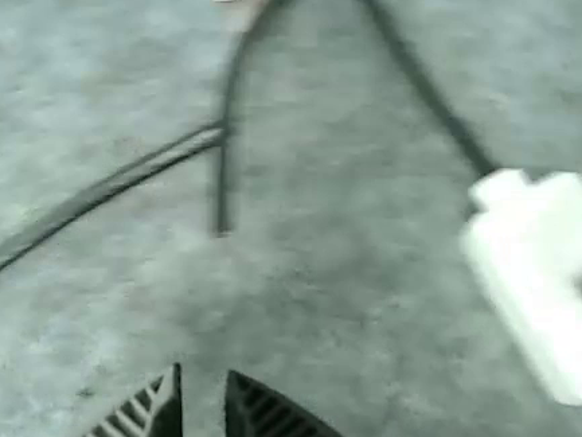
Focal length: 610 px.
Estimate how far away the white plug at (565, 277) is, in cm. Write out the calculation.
True span ≈ 5.1 cm
Edges: (548, 390), (581, 176)
Span in pixels = sqrt((581 - 548)^2 + (390 - 176)^2) = 217 px
Depth = focal length * true span / span in pixels = 610 * 5.1 / 217 = 14.3 cm
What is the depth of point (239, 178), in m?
0.166
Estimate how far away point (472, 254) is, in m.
0.155
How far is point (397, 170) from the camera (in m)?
0.163
